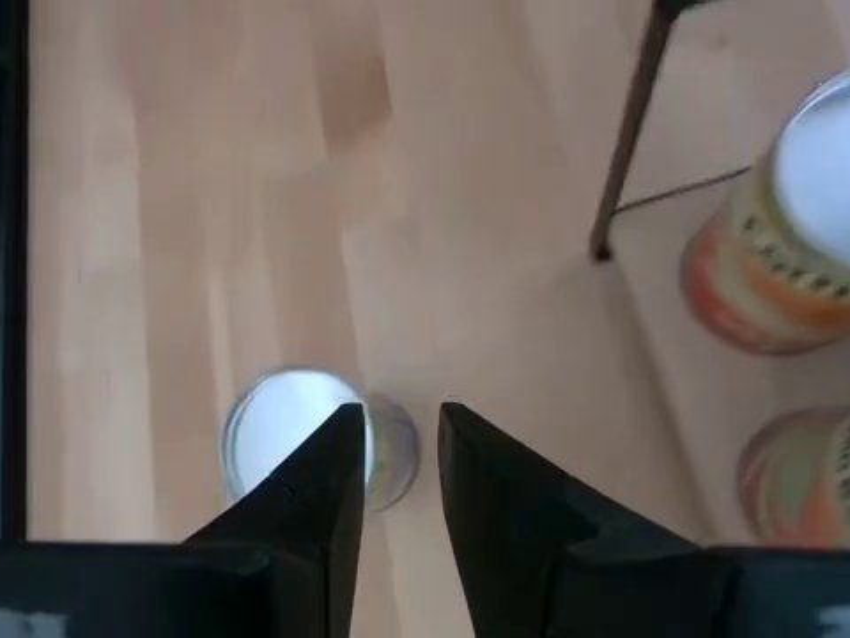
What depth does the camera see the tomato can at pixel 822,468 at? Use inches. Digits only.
6.6
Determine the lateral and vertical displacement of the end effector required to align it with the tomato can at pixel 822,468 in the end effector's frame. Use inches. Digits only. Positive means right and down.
(5.1, 1.6)
